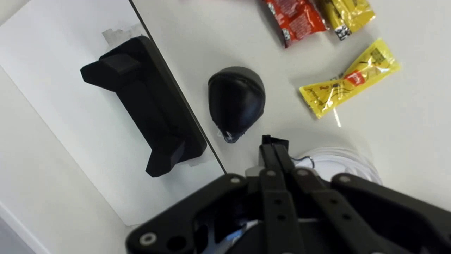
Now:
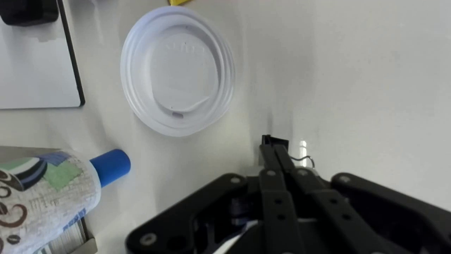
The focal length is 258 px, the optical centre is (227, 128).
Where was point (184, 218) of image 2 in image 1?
on the gripper
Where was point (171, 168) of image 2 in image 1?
hidden
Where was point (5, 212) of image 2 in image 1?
out of view
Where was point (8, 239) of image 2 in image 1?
out of view
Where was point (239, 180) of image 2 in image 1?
on the gripper
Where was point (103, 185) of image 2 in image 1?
out of view
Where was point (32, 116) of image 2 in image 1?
hidden
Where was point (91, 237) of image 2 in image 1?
out of view
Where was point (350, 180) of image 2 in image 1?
on the gripper
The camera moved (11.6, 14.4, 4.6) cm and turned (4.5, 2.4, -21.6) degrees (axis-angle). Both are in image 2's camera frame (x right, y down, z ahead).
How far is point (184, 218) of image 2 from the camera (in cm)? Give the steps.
Match in image 1: it moves with the camera, so can't triangulate
Depth ≈ 9.4 cm
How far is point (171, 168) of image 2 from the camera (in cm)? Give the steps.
Match in image 1: hidden, so can't triangulate
Depth ≈ 25.4 cm
